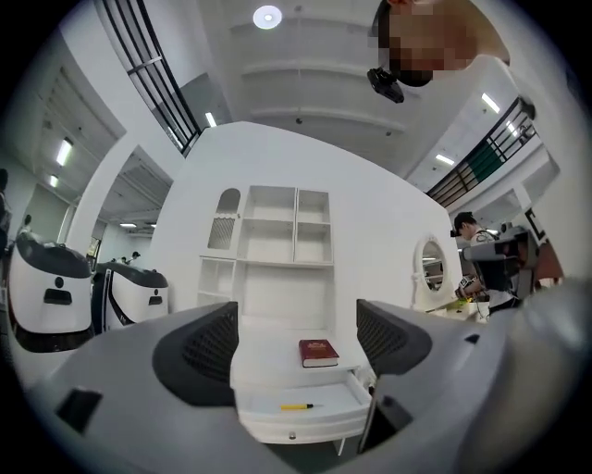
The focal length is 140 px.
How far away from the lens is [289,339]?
77.8cm

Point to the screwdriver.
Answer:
(298,407)

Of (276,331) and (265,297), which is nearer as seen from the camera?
(276,331)

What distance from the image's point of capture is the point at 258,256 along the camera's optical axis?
3.837 ft

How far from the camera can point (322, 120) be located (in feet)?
12.203

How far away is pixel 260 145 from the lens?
1.685 m

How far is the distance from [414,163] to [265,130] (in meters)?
5.271

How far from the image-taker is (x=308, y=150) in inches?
64.96

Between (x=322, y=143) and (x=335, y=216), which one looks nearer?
(x=335, y=216)

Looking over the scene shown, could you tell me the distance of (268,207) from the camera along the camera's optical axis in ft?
4.323

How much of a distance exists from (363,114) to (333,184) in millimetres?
4068

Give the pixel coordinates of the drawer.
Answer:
[293,428]

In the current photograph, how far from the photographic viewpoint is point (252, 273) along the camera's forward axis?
1.163m

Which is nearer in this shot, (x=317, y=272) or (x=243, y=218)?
(x=243, y=218)

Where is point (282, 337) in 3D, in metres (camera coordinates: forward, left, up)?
(0.801, 0.104, -0.673)

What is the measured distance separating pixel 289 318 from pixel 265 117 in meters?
5.369

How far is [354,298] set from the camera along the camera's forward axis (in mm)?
1095

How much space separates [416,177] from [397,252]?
5323 millimetres

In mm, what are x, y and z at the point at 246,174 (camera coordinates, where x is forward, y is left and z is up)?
(1511, 610, 724)
